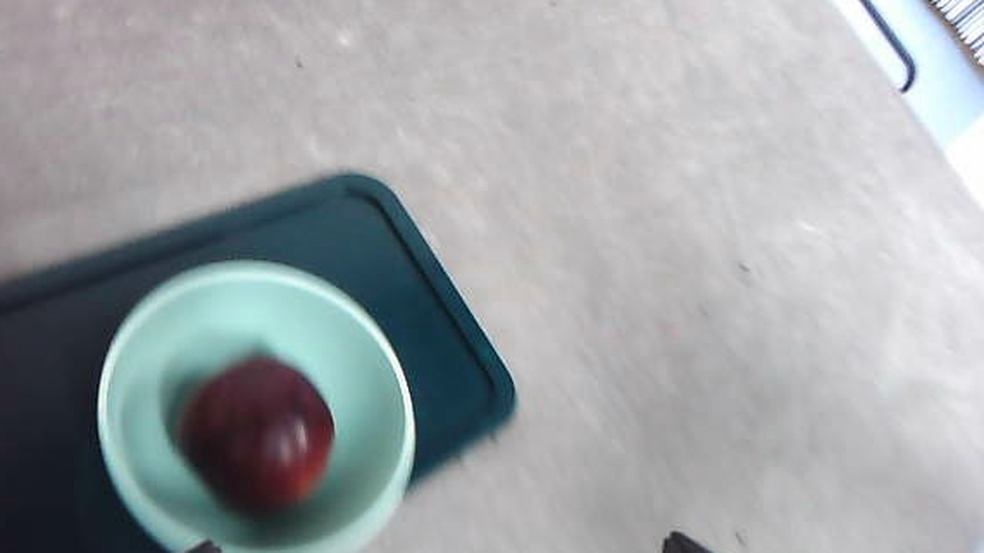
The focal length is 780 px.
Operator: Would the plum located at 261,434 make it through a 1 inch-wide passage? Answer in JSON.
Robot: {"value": false}
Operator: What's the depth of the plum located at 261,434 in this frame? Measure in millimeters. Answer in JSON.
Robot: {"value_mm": 300}
